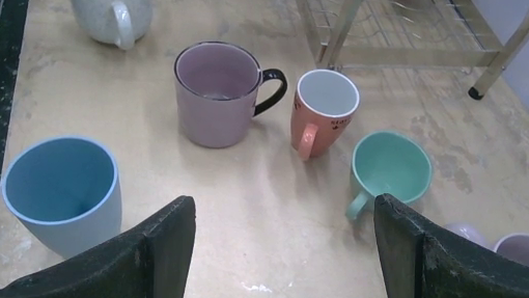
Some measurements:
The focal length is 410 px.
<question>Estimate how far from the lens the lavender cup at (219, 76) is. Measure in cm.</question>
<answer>47.4</answer>
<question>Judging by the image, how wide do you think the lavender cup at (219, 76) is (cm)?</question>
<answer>10.1</answer>
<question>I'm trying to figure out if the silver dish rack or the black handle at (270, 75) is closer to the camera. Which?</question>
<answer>black handle</answer>
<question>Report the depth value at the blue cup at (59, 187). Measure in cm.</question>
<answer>34.5</answer>
